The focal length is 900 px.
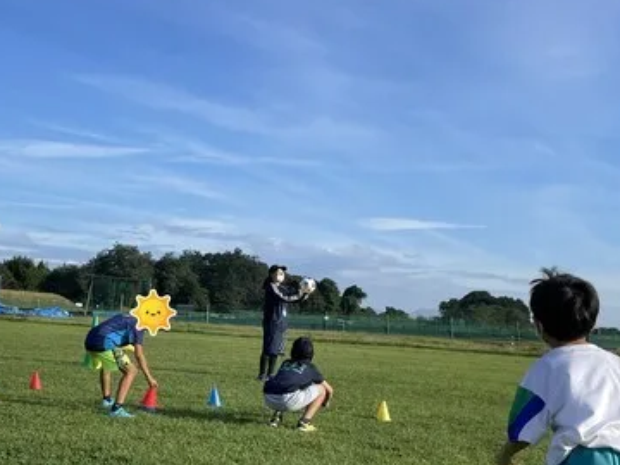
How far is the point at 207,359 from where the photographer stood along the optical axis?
2014cm

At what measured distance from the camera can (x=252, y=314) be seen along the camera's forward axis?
5882 cm

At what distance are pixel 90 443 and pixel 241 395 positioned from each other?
495cm

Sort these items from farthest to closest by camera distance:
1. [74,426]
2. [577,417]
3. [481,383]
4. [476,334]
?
[476,334], [481,383], [74,426], [577,417]

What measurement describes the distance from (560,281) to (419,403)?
9273 millimetres

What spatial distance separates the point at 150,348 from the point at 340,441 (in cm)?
1566

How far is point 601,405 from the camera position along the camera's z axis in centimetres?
368

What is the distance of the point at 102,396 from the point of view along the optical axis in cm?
1088

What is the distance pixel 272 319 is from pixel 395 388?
2.35 m

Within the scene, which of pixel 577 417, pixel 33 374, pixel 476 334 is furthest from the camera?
pixel 476 334

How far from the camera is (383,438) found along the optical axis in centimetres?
924

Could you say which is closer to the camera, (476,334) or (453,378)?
(453,378)

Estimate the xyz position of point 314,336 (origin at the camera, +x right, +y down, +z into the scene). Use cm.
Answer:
(18, 522, 4506)

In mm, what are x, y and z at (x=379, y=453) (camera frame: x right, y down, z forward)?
(624, 2013, 8233)

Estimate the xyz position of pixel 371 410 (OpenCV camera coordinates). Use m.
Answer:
(0.77, 2.29, 11.62)

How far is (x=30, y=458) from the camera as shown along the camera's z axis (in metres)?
6.84

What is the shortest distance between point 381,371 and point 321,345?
635 inches

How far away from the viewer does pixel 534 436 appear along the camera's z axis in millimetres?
3683

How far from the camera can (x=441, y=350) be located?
127 ft

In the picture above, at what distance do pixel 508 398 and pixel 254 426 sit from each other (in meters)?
6.71

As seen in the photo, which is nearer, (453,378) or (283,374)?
(283,374)

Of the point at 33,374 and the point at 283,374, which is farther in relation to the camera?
the point at 33,374

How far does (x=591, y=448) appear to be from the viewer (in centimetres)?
363
